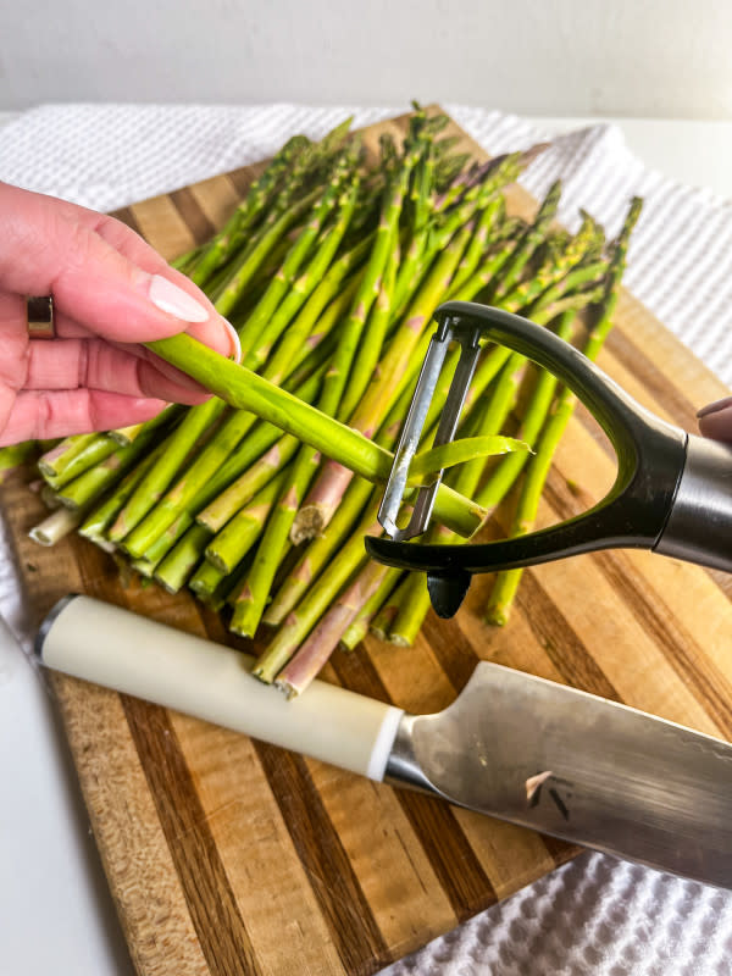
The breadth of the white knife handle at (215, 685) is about 24 millimetres.
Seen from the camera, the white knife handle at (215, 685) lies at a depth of 391 millimetres.
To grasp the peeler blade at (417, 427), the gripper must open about 13 millimetres.
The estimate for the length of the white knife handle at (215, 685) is 117 millimetres.
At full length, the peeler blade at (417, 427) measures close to 59 millimetres.
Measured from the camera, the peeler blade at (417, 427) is 332 millimetres away.
